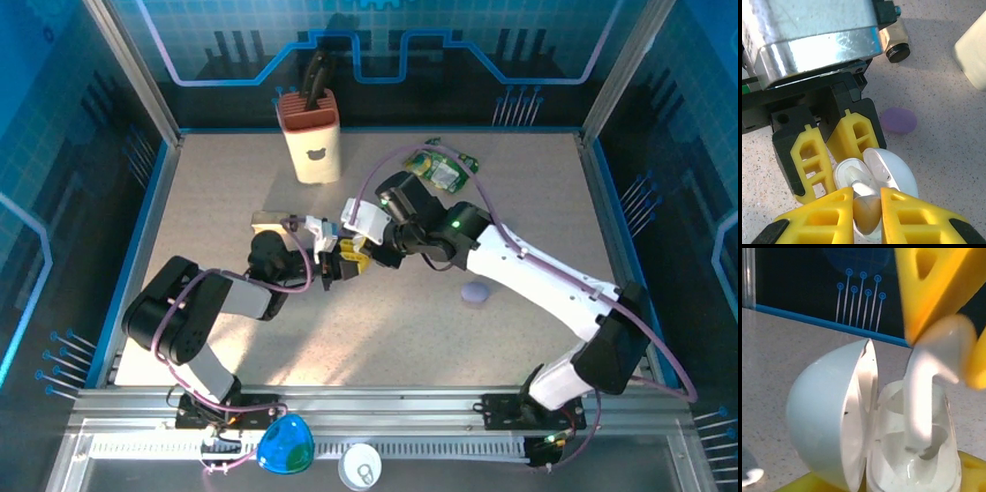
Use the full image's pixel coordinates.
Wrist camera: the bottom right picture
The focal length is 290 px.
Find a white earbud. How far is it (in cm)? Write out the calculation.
Position in the image: (926, 383)
Edge pixels: (906, 446), (956, 314)
Apparent size = √((956 − 906)² + (446 − 314)²) = 141 px
Actual size ≈ 3.1 cm
Depth = focal length × actual size ÷ apparent size = 290 × 3.1 ÷ 141 = 6.4 cm
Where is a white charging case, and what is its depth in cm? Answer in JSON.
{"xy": [913, 479], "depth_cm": 5.8}
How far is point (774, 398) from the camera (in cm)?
40.4
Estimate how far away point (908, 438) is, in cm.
6.3
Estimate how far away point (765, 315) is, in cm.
68.9
